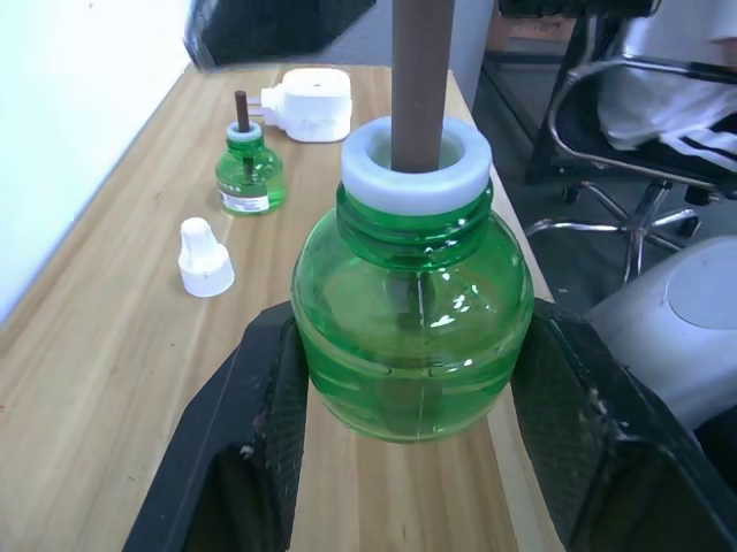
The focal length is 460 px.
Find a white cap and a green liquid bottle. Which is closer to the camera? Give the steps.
White cap: pixel (204, 259), depth: about 23.0 cm
Green liquid bottle: pixel (411, 316), depth: about 6.9 cm
Depths: 6.9 < 23.0
Closer to the camera: green liquid bottle
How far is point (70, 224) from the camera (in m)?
0.297
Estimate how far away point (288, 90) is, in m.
0.360
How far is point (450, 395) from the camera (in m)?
0.075
